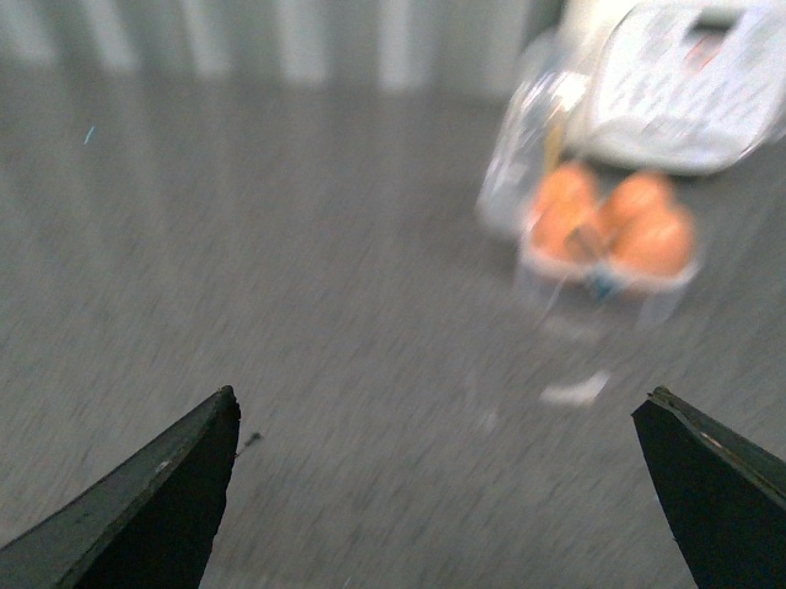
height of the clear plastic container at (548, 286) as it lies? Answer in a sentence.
As it sits, the clear plastic container at (548, 286) is 0.033 metres tall.
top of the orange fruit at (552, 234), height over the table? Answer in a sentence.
The top of the orange fruit at (552, 234) is 0.062 metres above the table.
